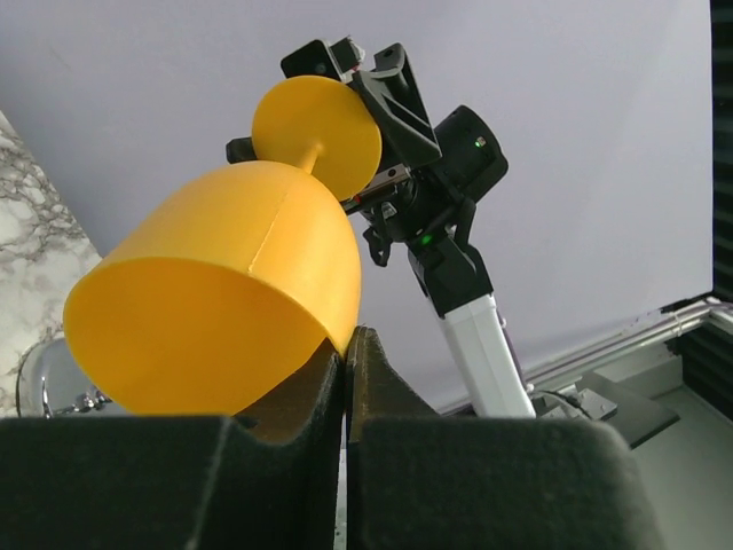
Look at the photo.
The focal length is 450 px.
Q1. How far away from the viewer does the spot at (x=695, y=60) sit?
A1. Its depth is about 0.694 m.

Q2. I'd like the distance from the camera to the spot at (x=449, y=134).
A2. 0.372 m from the camera.

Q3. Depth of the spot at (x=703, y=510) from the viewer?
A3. Roughly 2.229 m.

